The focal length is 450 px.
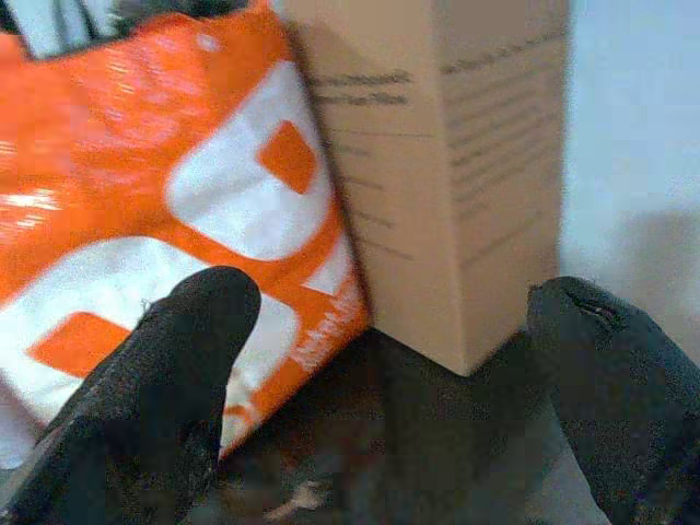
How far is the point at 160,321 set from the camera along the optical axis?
7.3 cm

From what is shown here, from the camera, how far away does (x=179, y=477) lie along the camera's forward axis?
0.221ft

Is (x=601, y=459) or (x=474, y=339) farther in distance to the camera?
(x=474, y=339)

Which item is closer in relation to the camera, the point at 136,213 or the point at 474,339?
the point at 136,213

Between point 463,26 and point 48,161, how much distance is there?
10.89 inches

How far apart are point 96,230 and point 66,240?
1.9cm

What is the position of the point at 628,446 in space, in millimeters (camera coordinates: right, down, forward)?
(43, 28, 67)

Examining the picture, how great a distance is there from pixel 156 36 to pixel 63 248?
14.8 cm

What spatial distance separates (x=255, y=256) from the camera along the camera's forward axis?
14.40 inches

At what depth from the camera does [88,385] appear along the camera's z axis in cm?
6.2

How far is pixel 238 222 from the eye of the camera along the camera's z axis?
349mm

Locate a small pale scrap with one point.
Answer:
[296, 500]

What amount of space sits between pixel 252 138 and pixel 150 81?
7.6cm

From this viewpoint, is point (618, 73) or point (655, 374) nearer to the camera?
point (655, 374)

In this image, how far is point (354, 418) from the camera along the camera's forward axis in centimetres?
42.8

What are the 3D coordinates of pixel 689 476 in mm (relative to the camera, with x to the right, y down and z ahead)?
(45, 28, 57)

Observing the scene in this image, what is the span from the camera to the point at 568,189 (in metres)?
0.434

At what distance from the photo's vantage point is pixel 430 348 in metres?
0.438
